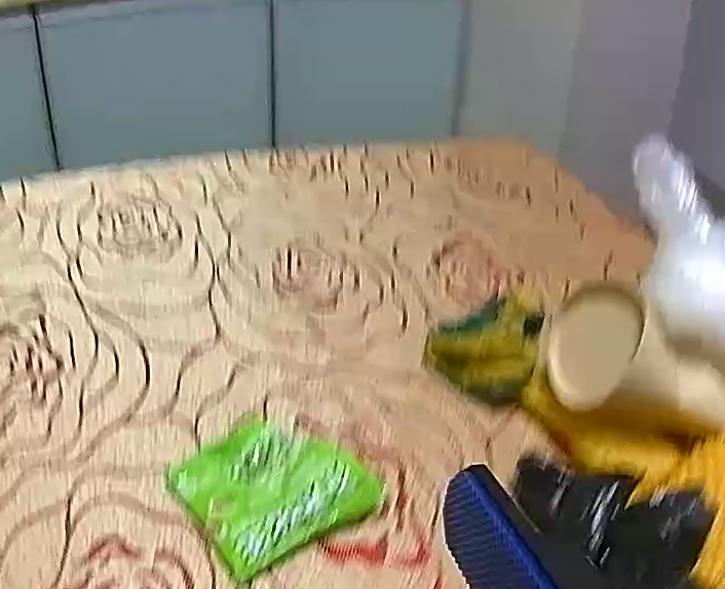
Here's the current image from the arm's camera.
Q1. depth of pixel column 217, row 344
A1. 29.6 centimeters

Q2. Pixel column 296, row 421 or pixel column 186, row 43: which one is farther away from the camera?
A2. Pixel column 186, row 43

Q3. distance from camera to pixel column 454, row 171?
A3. 48.2 centimeters

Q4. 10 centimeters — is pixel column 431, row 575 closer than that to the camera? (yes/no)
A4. No

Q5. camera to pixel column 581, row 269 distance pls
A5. 38.7 centimeters

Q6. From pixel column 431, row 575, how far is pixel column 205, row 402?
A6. 12.1 centimeters

